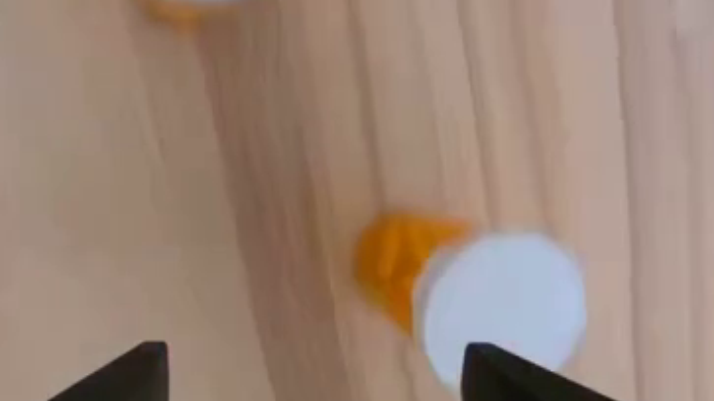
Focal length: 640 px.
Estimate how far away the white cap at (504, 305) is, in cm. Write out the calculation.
Real span ~ 4.5 cm
Edge pixels: (415, 320), (582, 293)
Span in pixels = sqrt((582 - 415)**2 + (320 - 293)**2) = 169 px
Distance = focal length * real span / span in pixels = 640 * 4.5 / 169 = 17.0 cm
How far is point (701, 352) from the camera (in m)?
0.258
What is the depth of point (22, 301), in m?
0.204
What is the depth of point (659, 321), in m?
0.250
